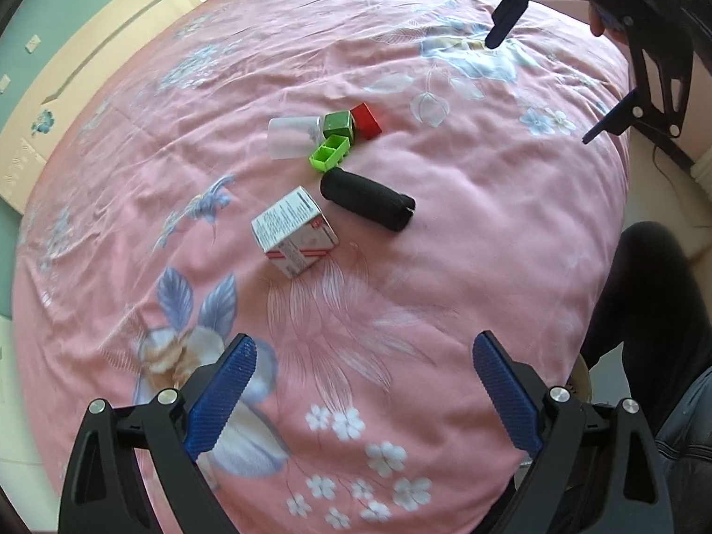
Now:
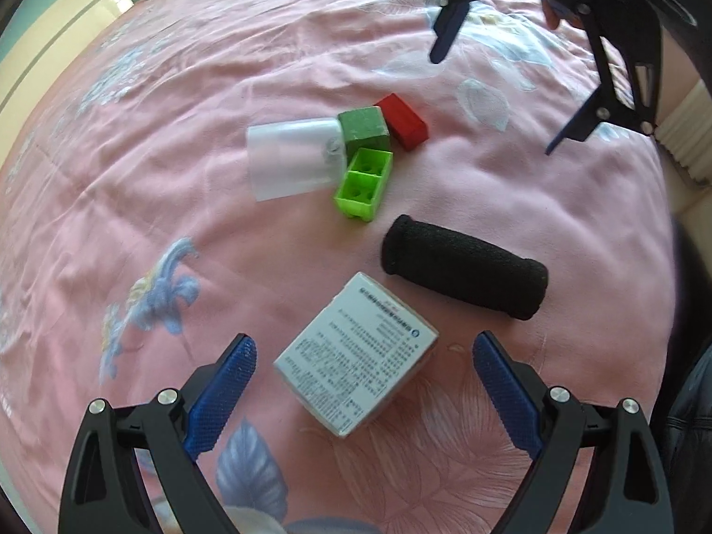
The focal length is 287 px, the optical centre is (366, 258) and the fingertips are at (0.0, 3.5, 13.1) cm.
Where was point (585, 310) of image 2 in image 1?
[458, 241]
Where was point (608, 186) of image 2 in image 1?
[522, 166]
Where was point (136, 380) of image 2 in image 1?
[177, 248]
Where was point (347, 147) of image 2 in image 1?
[324, 133]
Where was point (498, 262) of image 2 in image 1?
[377, 193]
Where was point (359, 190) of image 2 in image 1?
[323, 156]
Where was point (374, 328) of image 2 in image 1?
[296, 208]
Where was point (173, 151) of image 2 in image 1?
[231, 128]
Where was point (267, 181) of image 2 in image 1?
[278, 149]
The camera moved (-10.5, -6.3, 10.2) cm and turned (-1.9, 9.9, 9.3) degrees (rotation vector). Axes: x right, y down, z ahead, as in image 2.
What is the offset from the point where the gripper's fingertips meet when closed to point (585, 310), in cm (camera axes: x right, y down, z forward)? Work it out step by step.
Match in image 1: (458, 241)
Lens distortion: too large to triangulate
Depth by eye ≈ 13.9 cm
Right of the camera ≈ 13.7 cm
Down from the camera ≈ 3.3 cm
Offset = (right, down, depth) - fingertips = (13.7, 3.3, 13.9) - (0.0, 3.5, 13.1) = (13.7, -0.2, 0.8) cm
Between the fingers? no
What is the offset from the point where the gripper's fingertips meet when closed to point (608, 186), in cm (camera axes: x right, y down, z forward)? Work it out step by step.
Match in image 1: (522, 166)
Lens distortion: too large to triangulate
Depth by eye ≈ 16.7 cm
Right of the camera ≈ 19.8 cm
Down from the camera ≈ -5.9 cm
Offset = (right, down, depth) - fingertips = (19.8, -5.9, 16.7) - (0.0, 3.5, 13.1) = (19.8, -9.4, 3.6) cm
Between the fingers? no
